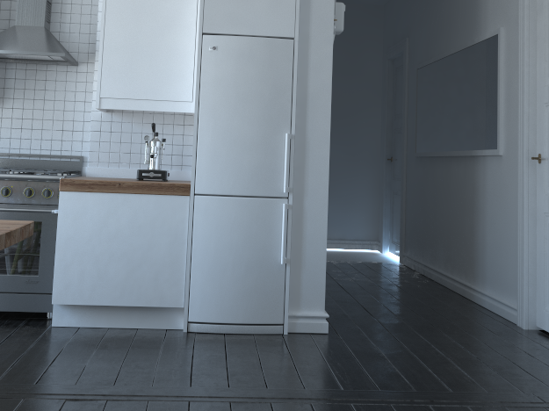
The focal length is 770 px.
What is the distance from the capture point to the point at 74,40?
546 centimetres

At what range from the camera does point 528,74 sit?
5225 millimetres

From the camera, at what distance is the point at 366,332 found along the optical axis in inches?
198

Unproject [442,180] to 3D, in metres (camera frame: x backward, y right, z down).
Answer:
(-7.20, 1.55, -0.23)

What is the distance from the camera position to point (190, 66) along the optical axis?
16.5 feet

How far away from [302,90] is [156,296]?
1.53 metres

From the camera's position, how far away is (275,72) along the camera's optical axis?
187 inches

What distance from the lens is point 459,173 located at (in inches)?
264

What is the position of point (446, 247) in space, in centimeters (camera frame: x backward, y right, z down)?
(-707, 154, 36)

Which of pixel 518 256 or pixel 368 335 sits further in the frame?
pixel 518 256

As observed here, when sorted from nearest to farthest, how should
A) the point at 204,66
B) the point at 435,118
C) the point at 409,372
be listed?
the point at 409,372 → the point at 204,66 → the point at 435,118

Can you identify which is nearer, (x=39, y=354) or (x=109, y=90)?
(x=39, y=354)

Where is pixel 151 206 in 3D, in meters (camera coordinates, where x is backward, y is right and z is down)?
(-4.75, -0.74, 0.00)

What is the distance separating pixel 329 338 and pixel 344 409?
135 centimetres

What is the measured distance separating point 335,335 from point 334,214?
4953 mm

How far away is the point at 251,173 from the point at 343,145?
16.8 feet

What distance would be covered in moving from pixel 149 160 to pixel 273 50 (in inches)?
44.3

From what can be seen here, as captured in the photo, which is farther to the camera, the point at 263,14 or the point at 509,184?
the point at 509,184

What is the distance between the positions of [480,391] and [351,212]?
6.02 meters

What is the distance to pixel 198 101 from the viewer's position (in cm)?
485

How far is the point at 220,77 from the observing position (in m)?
4.72

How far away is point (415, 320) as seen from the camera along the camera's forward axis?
17.9ft

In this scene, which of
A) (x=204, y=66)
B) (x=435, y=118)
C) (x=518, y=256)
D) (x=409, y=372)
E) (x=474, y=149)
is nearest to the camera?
(x=409, y=372)
